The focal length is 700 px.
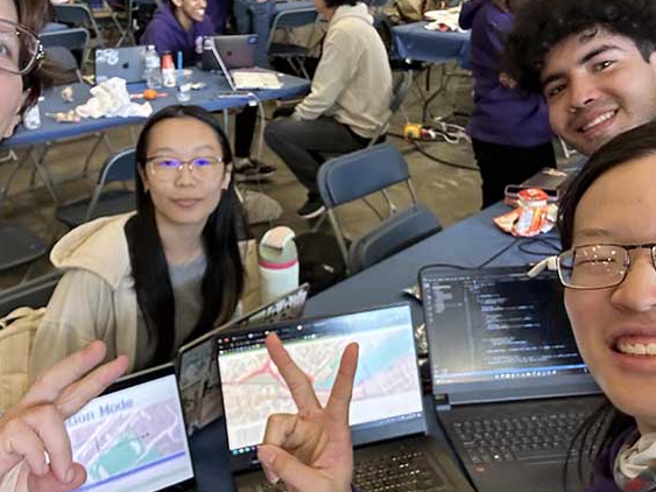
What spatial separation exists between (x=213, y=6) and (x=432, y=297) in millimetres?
5281

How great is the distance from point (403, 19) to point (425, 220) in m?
5.43

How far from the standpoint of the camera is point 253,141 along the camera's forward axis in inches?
214

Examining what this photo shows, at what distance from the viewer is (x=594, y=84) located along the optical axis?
1775mm

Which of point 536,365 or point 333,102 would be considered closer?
point 536,365

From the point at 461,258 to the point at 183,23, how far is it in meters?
3.29

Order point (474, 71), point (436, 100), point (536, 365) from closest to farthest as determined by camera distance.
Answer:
point (536, 365)
point (474, 71)
point (436, 100)

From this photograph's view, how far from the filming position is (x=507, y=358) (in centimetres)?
168

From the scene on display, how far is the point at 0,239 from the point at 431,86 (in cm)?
495

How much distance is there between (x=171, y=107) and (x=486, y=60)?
75.0 inches

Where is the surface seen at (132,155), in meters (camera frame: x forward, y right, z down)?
(2.93, -0.84, -0.39)

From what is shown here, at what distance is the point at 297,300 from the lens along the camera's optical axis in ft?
5.21

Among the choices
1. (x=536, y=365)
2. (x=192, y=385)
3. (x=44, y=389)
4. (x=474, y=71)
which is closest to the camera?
(x=44, y=389)

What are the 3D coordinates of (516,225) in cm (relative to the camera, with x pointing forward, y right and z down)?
(247, 65, -7)

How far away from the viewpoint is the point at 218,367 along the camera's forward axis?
137cm

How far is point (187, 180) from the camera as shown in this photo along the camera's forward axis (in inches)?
73.3

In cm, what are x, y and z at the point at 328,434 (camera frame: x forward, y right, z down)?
(107, 0, 29)

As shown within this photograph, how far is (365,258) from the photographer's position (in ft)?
7.39

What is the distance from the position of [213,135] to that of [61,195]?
293cm

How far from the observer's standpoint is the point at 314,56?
636 centimetres

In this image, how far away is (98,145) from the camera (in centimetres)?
518

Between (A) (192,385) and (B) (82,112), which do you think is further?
(B) (82,112)
